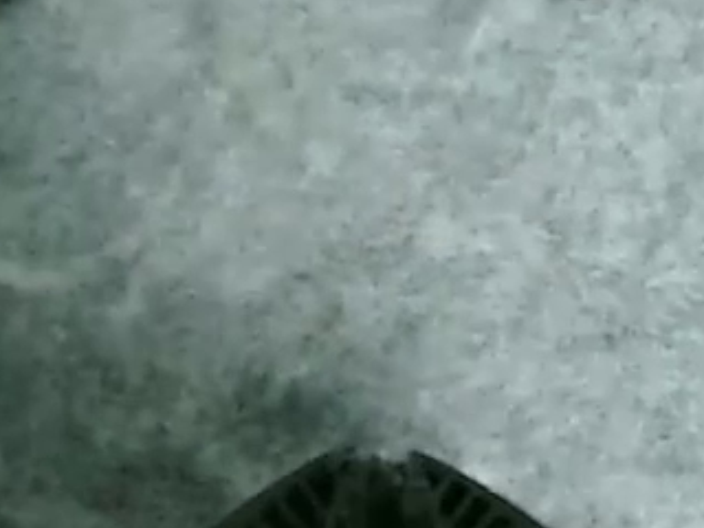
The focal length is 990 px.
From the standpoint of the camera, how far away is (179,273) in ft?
0.437

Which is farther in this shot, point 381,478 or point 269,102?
point 269,102

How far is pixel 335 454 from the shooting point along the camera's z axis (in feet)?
0.392

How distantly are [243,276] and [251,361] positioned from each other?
1.1cm

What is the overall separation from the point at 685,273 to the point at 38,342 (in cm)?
8.6

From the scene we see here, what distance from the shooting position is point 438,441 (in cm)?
12.9

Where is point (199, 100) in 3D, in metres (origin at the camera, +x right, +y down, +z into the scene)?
(-0.021, -0.022, 0.139)

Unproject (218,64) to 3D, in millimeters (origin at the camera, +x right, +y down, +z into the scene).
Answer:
(-18, -27, 139)

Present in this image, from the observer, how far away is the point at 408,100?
0.137 meters

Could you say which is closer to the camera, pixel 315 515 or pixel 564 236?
pixel 315 515

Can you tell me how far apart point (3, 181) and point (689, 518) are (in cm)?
10.0

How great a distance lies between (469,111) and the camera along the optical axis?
136 millimetres

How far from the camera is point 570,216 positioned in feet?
0.435

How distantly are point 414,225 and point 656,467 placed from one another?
45 mm

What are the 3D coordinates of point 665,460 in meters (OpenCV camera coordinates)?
(0.041, 0.026, 0.126)

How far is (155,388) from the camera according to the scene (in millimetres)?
132

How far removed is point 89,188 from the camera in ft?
0.448

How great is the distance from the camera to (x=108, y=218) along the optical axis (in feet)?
0.445

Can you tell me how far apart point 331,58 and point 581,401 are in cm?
5.8

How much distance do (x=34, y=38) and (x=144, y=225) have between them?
31 mm
